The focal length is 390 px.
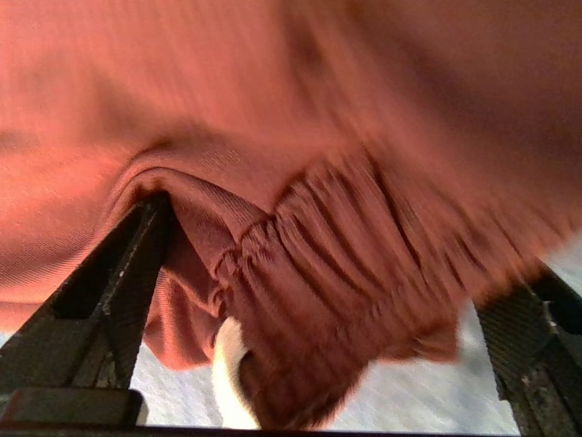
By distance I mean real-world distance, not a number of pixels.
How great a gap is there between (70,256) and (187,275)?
0.046 m

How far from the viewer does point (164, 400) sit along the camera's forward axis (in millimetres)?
181

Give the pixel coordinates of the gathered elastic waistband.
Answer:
(336, 243)

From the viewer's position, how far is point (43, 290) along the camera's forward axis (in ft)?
0.444

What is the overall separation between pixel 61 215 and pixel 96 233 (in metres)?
0.016

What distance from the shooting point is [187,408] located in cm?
18.0

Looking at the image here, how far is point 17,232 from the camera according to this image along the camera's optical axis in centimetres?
13.6

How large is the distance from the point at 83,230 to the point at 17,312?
2.04 inches

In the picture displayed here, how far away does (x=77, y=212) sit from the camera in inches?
5.07

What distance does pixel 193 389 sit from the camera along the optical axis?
174 mm

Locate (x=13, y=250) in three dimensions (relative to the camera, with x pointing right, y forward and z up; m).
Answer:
(-0.101, 0.138, -0.012)

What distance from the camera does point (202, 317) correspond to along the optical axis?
12.4 cm

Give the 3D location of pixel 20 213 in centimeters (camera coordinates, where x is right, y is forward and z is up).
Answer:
(-9.5, 13.3, 0.2)

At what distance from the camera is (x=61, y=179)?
124 millimetres

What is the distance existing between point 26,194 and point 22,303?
0.046 metres
